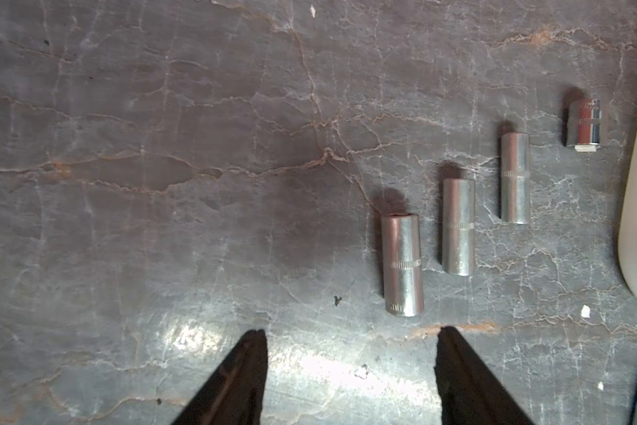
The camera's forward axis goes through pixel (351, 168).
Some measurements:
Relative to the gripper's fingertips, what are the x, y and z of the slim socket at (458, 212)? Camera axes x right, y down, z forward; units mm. (57, -29, 67)
